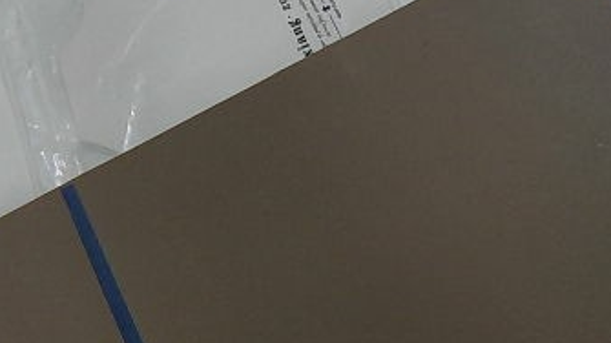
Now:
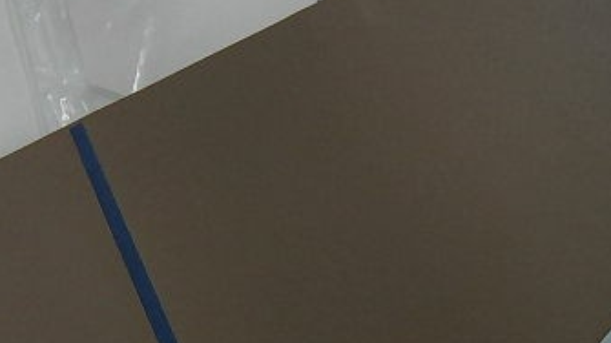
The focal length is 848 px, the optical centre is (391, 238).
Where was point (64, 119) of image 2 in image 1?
[58, 176]
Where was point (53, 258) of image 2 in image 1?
[47, 319]
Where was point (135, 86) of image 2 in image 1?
[126, 142]
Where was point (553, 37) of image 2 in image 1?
[533, 89]
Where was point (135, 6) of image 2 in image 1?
[126, 61]
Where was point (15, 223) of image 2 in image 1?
[9, 285]
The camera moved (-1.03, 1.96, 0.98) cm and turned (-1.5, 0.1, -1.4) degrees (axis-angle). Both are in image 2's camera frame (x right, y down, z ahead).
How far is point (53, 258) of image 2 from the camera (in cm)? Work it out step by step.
In image 1: (47, 319)
Lens distortion: small
Without the rotation = (47, 319) rotated by (1.5, -0.1, 1.4) degrees = (44, 288)
Shift in y = 288 - 258 = 30 px
Pixels from centre = 288 - 238 = 50 px
Depth = (focal length · move down - pixels from centre · move ahead) / shift = (848 · 1.96 - 50 · 0.98) / 30 = (1662.08 - 49) / 30 = 1613.08 / 30 = 53.8 cm
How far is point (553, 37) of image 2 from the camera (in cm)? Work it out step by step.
In image 1: (533, 89)
Lens distortion: small
Without the rotation = (533, 89) rotated by (1.5, -0.1, 1.4) degrees = (536, 70)
Shift in y = 70 - 37 = 33 px
Pixels from centre = 70 - 238 = -168 px
Depth = (focal length · move down - pixels from centre · move ahead) / shift = (848 · 1.96 - (-168) · 0.98) / 33 = (1662.08 - (-164.64)) / 33 = 1826.72 / 33 = 55.4 cm
